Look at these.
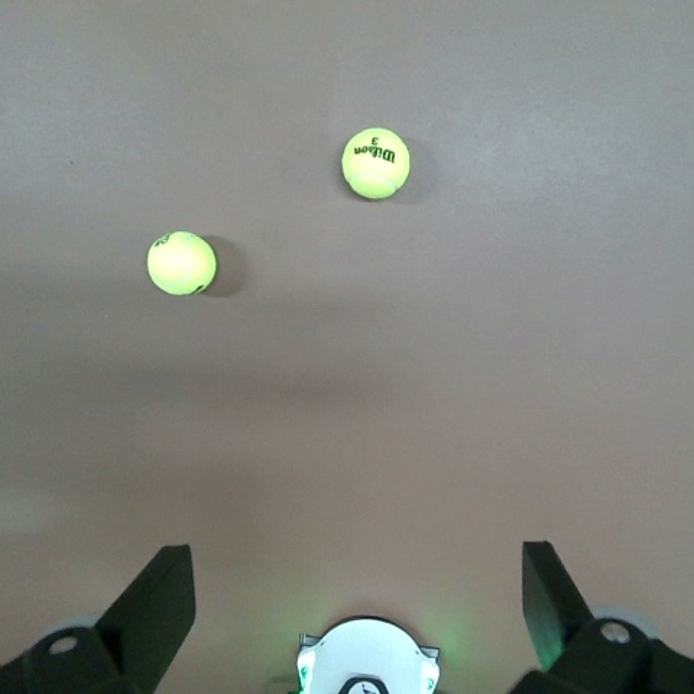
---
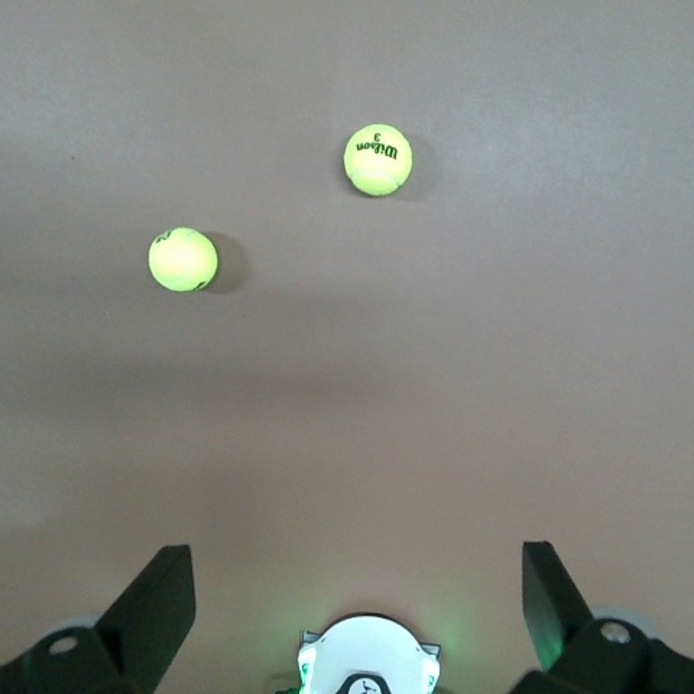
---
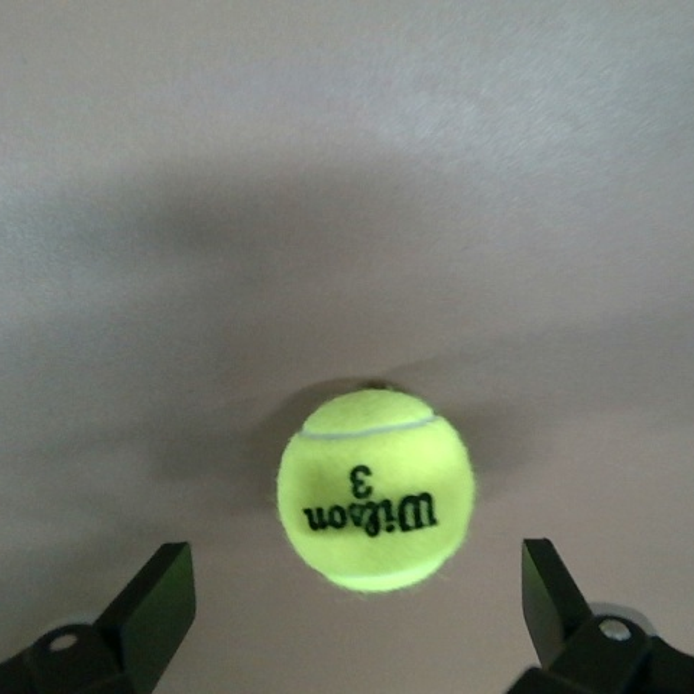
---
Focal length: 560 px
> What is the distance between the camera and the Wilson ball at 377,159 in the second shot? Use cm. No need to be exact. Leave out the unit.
54
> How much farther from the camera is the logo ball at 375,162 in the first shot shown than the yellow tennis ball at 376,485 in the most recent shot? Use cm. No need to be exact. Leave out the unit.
37
